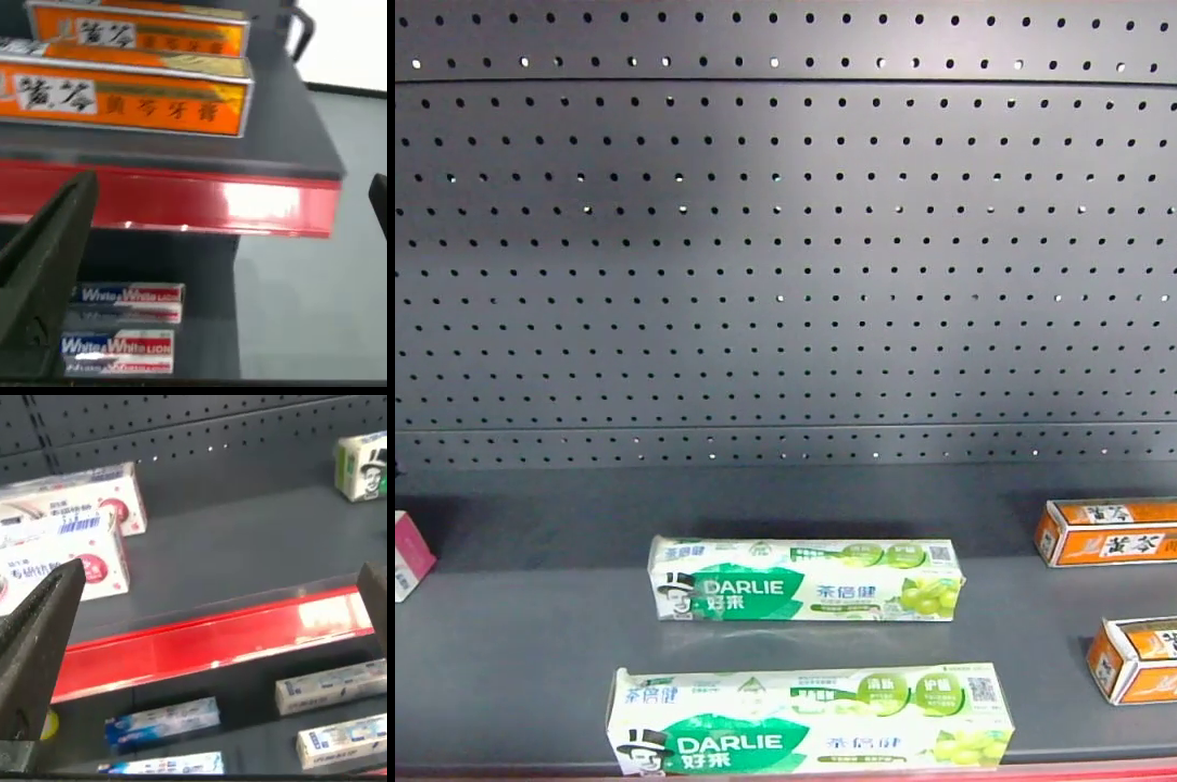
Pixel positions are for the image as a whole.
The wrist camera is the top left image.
Is point (243, 183) less than 50 cm away from where the picture was taken? Yes or no?
=> yes
depth of point (50, 91)
(Unit: cm)
=> 23.3 cm
Is the orange boxes near (97, 91) less than 46 cm away from where the picture was taken? Yes or no?
=> yes
Which is nearer to us in this shot, point (165, 172) or point (154, 289)?
=> point (165, 172)
Please tell me whether point (175, 39) or point (131, 77) is farther from the camera.
=> point (175, 39)
Find the distance between point (69, 102) and the camera. (Unit: cm)
=> 23.9 cm
